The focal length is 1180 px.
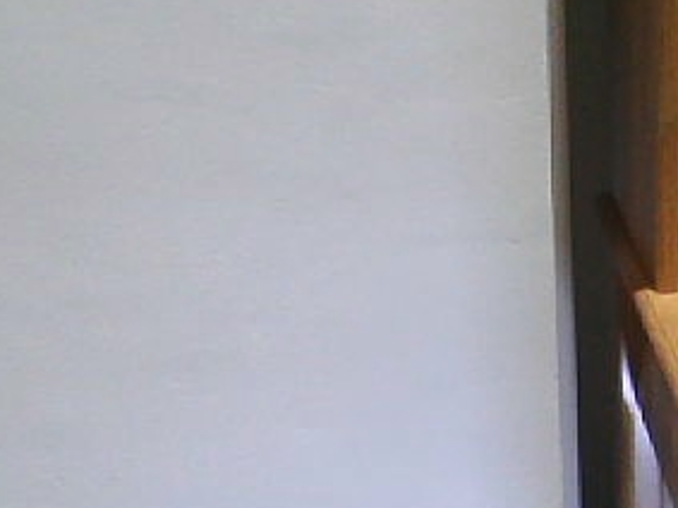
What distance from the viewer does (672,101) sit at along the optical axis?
709 millimetres

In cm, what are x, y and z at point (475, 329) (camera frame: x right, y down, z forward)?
(9.0, 5.0, 77.5)

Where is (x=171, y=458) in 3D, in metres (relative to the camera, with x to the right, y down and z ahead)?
(-0.115, 0.142, 0.826)

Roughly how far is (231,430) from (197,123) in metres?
0.214

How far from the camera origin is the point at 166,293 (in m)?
0.783

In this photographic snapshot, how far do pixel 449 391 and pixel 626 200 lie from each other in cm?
20.2

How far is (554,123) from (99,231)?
0.968 feet

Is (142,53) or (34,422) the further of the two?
(34,422)

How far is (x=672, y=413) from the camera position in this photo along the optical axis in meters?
0.662

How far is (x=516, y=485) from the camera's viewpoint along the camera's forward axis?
81.3cm

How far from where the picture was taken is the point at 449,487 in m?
0.818

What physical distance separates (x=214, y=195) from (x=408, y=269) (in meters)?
0.132

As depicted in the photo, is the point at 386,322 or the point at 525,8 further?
the point at 386,322

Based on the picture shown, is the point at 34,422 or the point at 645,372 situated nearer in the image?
the point at 645,372

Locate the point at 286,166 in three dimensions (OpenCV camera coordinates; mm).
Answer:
(-32, -54, 748)

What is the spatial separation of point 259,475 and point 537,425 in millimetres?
196

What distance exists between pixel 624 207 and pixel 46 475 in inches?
18.04

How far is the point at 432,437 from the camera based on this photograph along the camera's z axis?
80.6 centimetres

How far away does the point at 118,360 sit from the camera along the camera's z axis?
80.2 cm

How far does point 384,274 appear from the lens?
76.8 cm

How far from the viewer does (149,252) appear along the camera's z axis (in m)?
0.775
